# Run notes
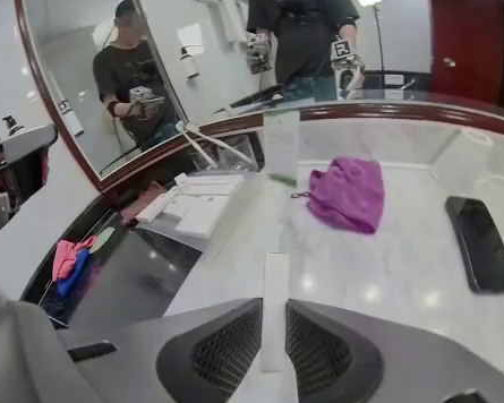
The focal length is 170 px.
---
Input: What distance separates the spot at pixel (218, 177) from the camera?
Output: about 361 mm
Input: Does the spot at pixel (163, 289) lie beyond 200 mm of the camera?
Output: yes
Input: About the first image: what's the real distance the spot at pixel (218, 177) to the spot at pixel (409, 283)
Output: about 368 mm
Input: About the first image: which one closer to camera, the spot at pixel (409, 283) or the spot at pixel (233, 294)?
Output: the spot at pixel (409, 283)
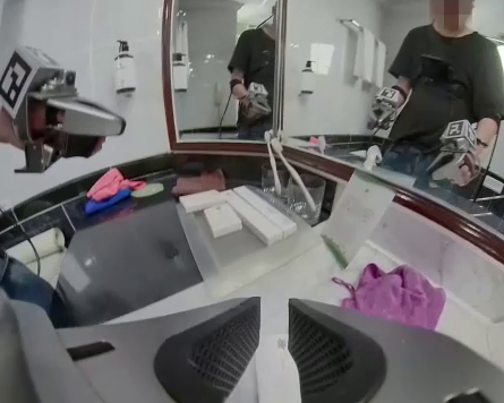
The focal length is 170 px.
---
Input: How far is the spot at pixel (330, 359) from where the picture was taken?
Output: about 54 mm
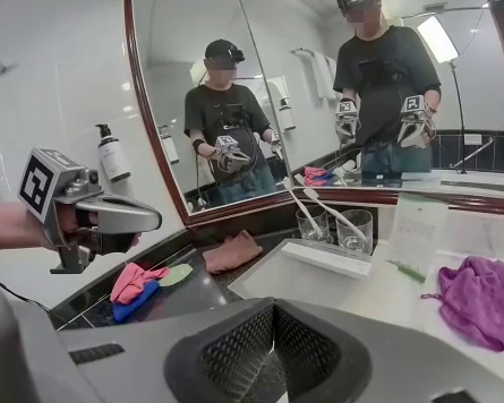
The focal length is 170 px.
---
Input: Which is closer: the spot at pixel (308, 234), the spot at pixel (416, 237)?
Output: the spot at pixel (416, 237)
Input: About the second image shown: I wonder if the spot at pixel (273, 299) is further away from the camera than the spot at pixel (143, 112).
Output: no
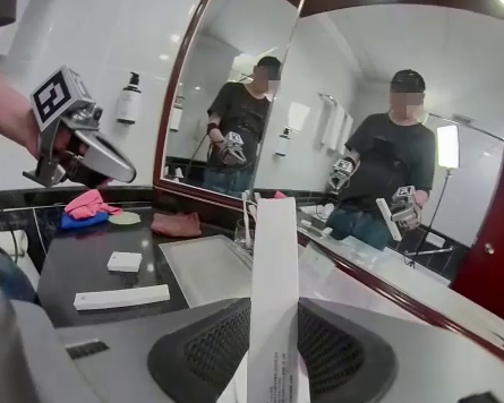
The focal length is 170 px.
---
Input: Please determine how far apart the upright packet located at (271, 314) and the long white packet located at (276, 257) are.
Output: about 39 mm
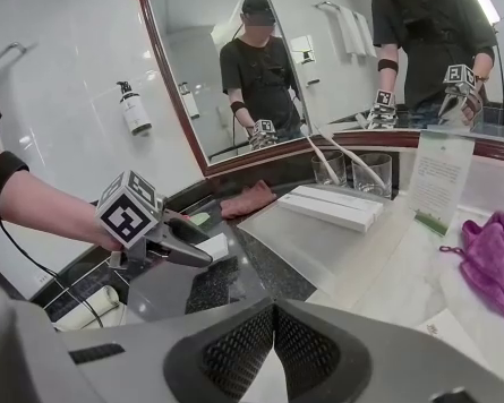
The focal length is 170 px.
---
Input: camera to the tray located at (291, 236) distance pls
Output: about 253 mm
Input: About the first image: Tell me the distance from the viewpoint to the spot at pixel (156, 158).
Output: about 525 mm
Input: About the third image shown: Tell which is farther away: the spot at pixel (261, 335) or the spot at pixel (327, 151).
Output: the spot at pixel (327, 151)
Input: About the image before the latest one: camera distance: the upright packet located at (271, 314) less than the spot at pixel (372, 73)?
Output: yes
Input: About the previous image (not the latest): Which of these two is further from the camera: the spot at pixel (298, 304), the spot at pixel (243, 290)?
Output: the spot at pixel (243, 290)
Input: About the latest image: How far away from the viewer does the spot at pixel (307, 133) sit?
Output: about 415 mm
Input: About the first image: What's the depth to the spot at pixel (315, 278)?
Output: about 189 mm
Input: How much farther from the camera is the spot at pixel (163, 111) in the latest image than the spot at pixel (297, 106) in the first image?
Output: 175 mm
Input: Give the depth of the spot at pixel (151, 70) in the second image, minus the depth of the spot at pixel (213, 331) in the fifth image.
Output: 401 mm
